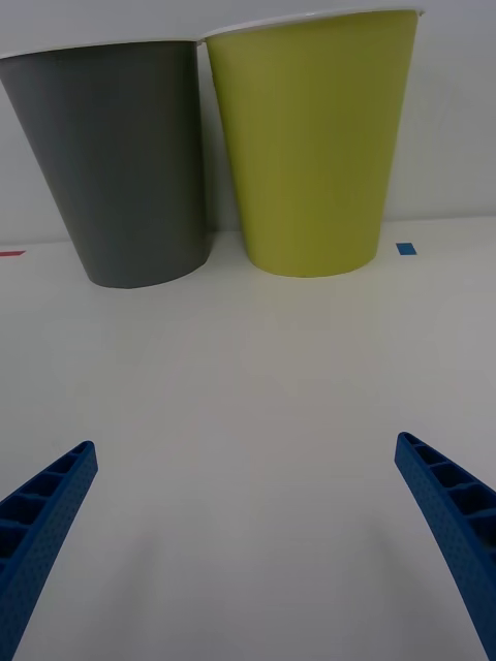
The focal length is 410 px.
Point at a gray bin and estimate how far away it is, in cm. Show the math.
Pixel: (121, 150)
Edge pixels: (97, 46), (112, 286)
Size in the image = sqrt((112 - 97)**2 + (286 - 46)**2) = 240 px
Actual size ~ 23.0 cm
Distance from the camera = focal length * actual size / size in the image = 410 * 23.0 / 240 = 39.3 cm
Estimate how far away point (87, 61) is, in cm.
32.4
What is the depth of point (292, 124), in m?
0.353
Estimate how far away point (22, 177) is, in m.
0.579
